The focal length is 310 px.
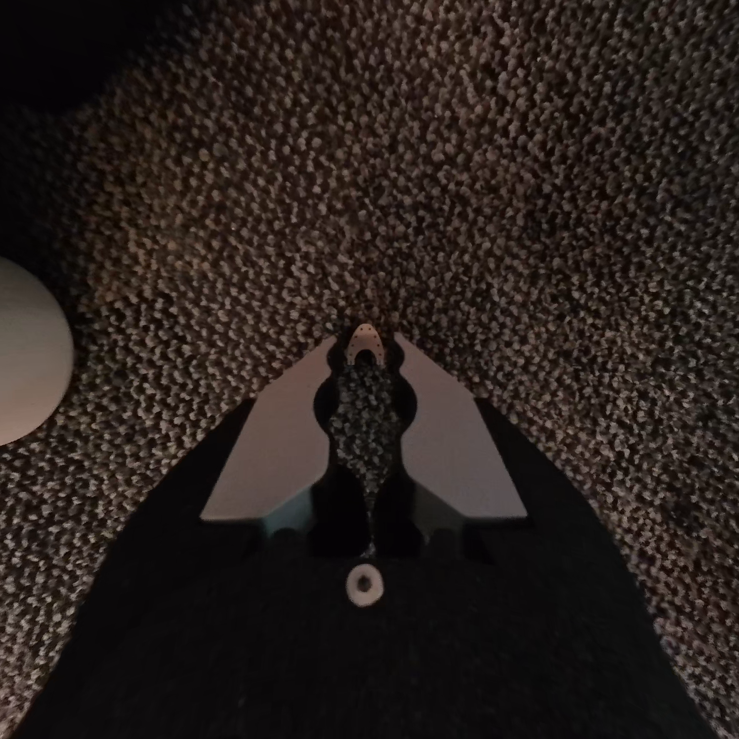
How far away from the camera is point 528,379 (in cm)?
15.6

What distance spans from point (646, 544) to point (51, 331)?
304 millimetres

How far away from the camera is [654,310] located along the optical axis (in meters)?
0.156

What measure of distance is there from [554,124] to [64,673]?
0.766ft

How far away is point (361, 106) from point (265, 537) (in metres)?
0.181

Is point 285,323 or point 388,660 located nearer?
point 388,660

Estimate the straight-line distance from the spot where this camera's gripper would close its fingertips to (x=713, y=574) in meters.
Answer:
0.219

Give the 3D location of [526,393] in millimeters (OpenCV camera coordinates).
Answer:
(79, 12, 157)

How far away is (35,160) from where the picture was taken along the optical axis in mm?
145

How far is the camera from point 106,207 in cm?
14.7

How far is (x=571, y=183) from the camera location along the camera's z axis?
0.151 m

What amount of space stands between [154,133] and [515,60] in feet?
0.572

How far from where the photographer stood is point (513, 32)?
0.146m

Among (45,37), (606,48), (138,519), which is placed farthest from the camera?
(606,48)

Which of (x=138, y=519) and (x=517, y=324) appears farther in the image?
(x=517, y=324)

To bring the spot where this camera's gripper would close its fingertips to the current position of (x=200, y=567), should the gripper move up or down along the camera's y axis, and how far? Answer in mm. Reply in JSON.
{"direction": "down", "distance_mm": 50}

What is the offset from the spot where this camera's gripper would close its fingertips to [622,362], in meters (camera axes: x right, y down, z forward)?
(0.128, 0.011, 0.004)

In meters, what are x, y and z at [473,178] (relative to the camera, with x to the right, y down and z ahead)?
(0.051, -0.092, 0.150)

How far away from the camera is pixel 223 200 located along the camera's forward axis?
14.8 centimetres

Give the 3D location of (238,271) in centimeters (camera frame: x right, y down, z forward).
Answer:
(-6.3, -4.8, 15.0)

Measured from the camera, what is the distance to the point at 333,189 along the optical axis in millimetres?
149

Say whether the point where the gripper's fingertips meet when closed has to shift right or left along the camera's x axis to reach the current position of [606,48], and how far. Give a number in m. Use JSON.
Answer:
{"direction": "right", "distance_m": 0.113}

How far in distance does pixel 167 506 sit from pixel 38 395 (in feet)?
0.403

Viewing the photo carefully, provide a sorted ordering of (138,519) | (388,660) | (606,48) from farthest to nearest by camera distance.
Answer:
1. (606,48)
2. (138,519)
3. (388,660)

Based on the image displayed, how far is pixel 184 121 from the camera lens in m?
0.146

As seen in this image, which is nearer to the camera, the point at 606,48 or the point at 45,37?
the point at 45,37

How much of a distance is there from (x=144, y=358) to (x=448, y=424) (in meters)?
0.148
